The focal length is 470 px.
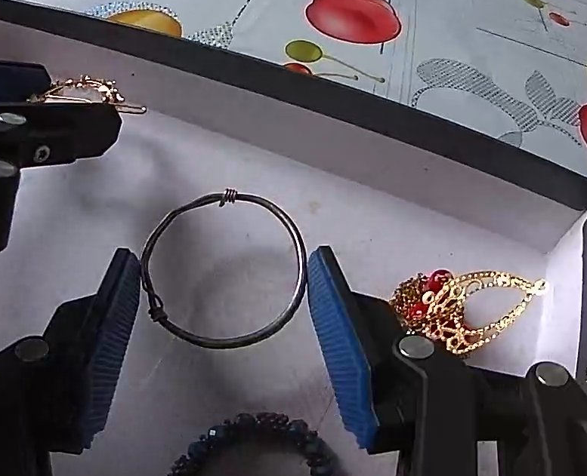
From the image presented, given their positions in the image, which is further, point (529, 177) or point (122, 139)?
point (122, 139)

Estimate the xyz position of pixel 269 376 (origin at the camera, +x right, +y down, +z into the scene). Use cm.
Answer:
(-0.6, 4.1, 13.3)

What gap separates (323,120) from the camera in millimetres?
156

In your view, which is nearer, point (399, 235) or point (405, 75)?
point (399, 235)

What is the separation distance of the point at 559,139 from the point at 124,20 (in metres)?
0.238

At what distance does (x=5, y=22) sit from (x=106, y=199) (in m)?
0.107

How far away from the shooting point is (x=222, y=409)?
0.413 feet

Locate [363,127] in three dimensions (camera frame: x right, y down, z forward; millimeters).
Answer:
(24, -36, 152)

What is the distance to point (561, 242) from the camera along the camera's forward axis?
155 millimetres

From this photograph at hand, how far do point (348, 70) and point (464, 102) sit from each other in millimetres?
59

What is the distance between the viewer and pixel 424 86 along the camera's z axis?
0.695 feet

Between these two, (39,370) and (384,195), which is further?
(384,195)

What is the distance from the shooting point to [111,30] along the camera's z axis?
155 mm

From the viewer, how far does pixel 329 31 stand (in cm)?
22.7

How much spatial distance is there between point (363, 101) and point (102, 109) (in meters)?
0.084

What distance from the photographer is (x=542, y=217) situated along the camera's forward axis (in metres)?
0.152

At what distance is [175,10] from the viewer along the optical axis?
0.227 metres

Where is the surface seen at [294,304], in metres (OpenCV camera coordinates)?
(0.001, 0.021, 0.143)

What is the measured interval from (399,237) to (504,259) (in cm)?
4.3

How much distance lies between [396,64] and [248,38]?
0.252ft

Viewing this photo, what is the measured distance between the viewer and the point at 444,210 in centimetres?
16.6

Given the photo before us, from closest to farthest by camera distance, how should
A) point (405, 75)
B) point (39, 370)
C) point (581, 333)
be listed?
point (39, 370)
point (581, 333)
point (405, 75)

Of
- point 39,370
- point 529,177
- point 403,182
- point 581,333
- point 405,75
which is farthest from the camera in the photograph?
point 405,75
